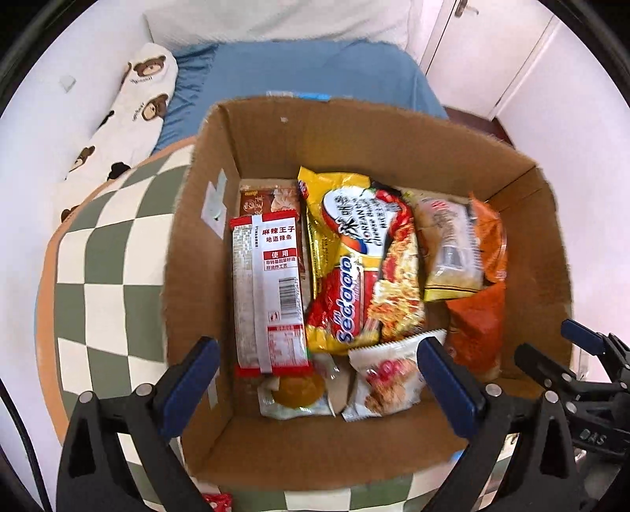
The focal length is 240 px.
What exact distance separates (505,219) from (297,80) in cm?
92.3

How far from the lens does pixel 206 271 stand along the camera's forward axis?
0.525 feet

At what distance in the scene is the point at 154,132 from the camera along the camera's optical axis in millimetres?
647

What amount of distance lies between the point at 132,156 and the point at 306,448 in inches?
36.90

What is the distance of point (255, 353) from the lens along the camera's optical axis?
0.176 metres

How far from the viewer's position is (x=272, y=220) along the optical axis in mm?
202

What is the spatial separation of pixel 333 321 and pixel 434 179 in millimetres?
185

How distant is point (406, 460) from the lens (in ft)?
0.353

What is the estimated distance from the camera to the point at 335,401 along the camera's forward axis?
7.37 inches

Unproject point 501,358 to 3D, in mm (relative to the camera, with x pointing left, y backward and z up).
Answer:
(-233, -226, -117)

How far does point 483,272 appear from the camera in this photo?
20.4cm

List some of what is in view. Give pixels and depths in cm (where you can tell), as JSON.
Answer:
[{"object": "checkered cloth", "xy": [106, 252]}, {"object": "red strip pack", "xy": [267, 291], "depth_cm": 18.8}, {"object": "box", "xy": [275, 133], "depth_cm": 17.6}]

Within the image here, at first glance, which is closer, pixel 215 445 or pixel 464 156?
pixel 215 445

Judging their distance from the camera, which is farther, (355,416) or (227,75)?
(227,75)

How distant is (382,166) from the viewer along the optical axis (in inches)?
8.52

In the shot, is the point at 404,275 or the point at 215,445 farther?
the point at 404,275

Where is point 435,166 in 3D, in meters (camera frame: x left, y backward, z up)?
(-0.119, -0.211, 0.102)

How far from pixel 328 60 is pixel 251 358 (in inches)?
47.23
